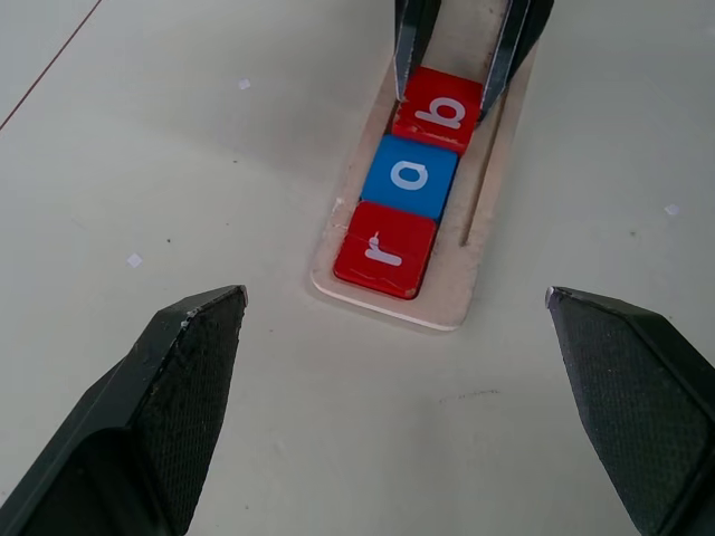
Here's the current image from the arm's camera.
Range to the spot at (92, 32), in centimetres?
22.1
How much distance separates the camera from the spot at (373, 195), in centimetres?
16.4
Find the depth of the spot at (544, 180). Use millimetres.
172
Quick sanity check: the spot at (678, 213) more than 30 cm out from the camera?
no
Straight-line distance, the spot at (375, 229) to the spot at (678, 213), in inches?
4.5
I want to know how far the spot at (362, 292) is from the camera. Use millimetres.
157
